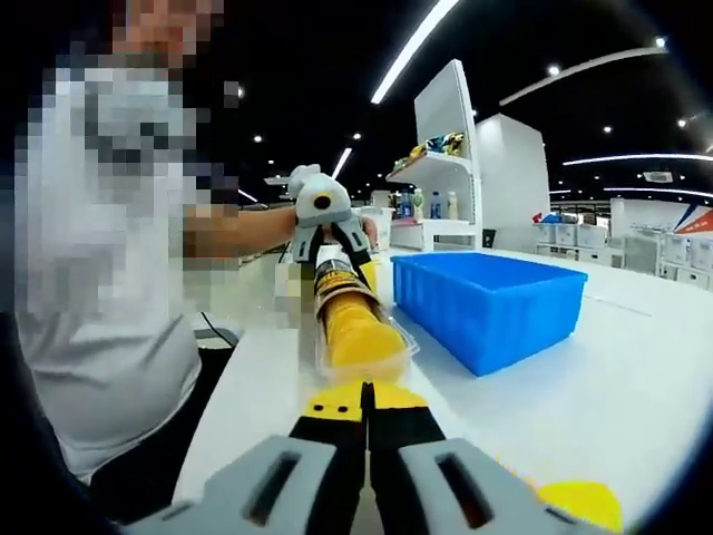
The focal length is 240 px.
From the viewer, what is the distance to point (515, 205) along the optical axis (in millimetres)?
2429

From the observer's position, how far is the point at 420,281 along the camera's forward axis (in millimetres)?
256

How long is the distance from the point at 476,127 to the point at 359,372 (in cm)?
363.1

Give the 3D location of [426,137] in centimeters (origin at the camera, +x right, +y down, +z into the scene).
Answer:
(46.2, -104.9, 163.3)

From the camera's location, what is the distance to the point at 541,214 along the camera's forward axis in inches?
88.79

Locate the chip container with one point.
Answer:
(332, 278)

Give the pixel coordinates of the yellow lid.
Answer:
(582, 502)

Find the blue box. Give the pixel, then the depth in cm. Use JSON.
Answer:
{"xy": [491, 305], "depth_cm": 14.4}

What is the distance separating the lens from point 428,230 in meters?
1.153

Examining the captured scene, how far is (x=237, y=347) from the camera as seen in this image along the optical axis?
0.215 metres

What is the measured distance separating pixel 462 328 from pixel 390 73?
260.3 centimetres

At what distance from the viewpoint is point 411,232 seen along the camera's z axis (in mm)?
1264

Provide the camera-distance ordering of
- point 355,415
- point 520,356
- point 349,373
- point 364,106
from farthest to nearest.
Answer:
point 364,106 > point 520,356 > point 349,373 > point 355,415

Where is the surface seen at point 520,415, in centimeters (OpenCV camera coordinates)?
(10.0, 9.6, 10.7)

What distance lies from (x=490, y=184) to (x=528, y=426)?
3160mm

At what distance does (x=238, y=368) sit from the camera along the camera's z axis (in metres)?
0.175

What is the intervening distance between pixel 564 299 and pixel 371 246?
0.259m

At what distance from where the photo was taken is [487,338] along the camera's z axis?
0.150m

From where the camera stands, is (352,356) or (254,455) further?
(352,356)

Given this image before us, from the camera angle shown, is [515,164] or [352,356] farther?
[515,164]

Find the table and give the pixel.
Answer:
(624, 379)
